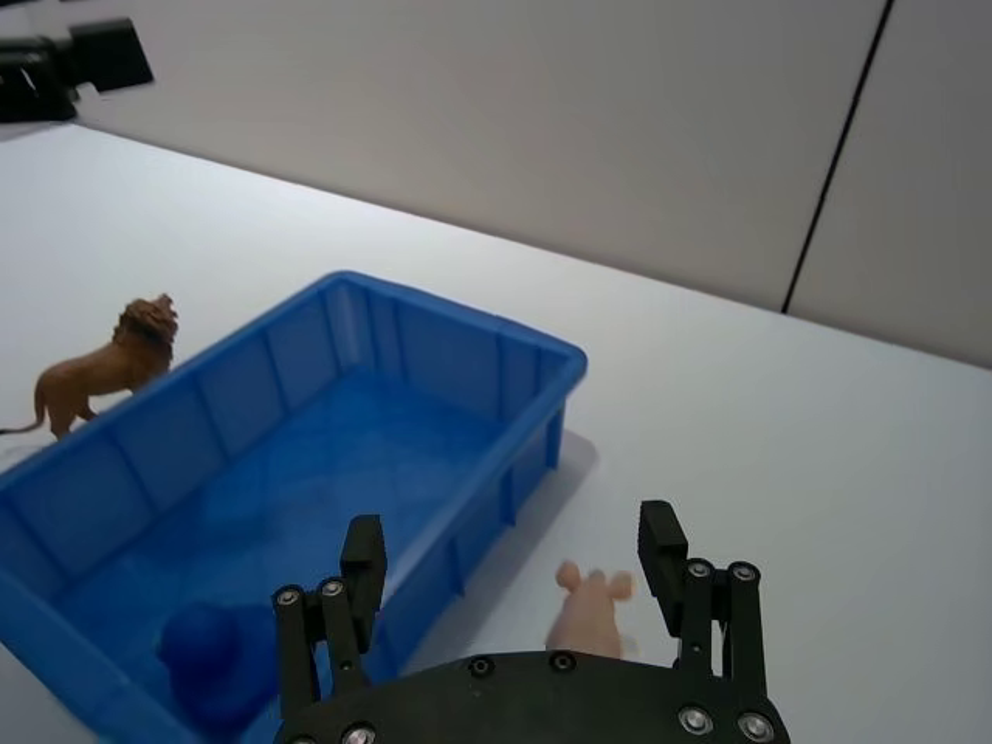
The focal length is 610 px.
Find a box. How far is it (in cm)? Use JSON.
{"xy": [450, 310], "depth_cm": 35.1}
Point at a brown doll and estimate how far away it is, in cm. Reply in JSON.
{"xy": [104, 366], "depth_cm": 35.7}
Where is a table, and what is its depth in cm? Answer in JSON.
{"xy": [744, 405], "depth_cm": 39.6}
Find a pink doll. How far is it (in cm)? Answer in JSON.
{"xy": [589, 617], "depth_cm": 23.2}
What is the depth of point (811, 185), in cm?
42.5
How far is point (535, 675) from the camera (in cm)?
11.0
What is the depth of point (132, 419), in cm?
29.2
